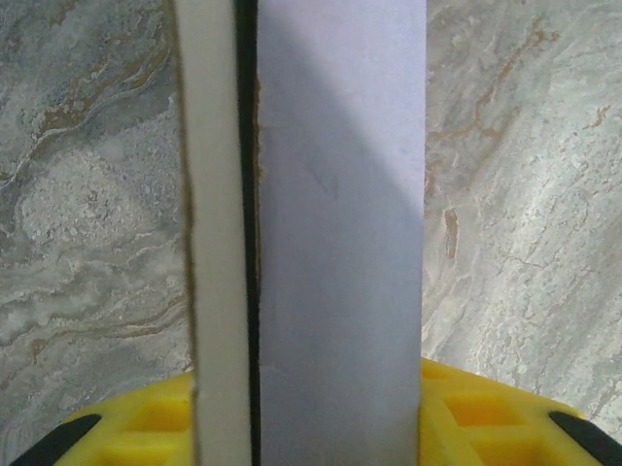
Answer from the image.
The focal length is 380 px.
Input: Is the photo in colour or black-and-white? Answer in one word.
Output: Colour
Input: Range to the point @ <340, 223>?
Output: 64 mm.
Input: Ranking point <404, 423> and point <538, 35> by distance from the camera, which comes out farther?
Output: Point <538, 35>.
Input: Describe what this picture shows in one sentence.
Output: A close-up view shows a long, pale, flat-sided object between the yellow fingers of a gripper, above a grey, marble-patterned surface.
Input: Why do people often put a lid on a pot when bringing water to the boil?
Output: A lid traps heat and steam, so the water boils sooner.
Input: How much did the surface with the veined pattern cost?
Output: The photo doesn't show any price, so I can't tell.
